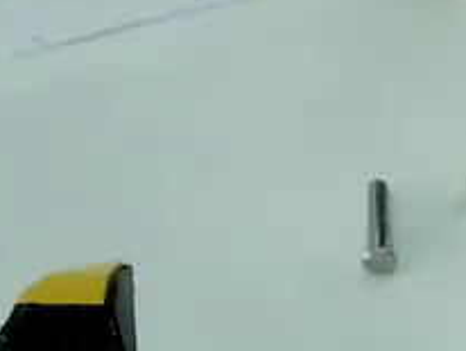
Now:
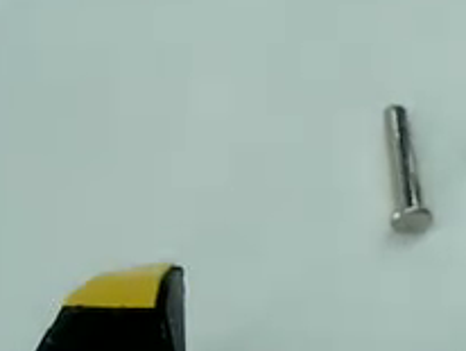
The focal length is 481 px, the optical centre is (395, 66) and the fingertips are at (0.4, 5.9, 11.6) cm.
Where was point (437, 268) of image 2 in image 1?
[398, 307]
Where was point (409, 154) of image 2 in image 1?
[385, 217]
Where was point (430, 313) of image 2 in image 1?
[387, 337]
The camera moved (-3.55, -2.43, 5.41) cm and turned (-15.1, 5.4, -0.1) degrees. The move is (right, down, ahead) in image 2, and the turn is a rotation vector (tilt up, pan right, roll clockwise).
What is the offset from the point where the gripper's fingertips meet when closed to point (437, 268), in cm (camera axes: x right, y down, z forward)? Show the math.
Match in image 1: (398, 307)
Lens distortion: too large to triangulate
Estimated depth ~ 17.0 cm
Right of the camera ~ 1.6 cm
Down from the camera ~ 7.6 cm
Offset = (right, down, depth) - fingertips = (1.6, 7.6, 17.0) - (0.4, 5.9, 11.6) = (1.2, 1.7, 5.4) cm
Is that point where the fingertips would close? no
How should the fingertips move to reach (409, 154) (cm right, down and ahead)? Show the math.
Match in image 1: (385, 217)
Lens distortion: small
Without the rotation = (385, 217) rotated by (15.1, -5.4, 0.1) degrees = (341, 86)
Disparity in x = 341 - 409 = -68 px
Pixels from centre = 341 - 395 = -54 px
Depth = (focal length * move right - pixels from centre * move ahead) / disparity = (481 * (-3.55) - (-54) * 5.41) / (-68) = (-1707.55 - (-292.14)) / (-68) = -1415.41 / (-68) = 20.8 cm
Right of the camera = (x - centre x) * depth / focal length = (409 - 395) * 20.8 / 481 = 0.6 cm
Down from the camera = (y - centre y) * depth / focal length = (154 - 66) * 20.8 / 481 = 3.8 cm
Offset = (right, down, depth) - fingertips = (0.6, 3.8, 20.8) - (0.4, 5.9, 11.6) = (0.2, -2.1, 9.2) cm
Is that point where the fingertips would close? no
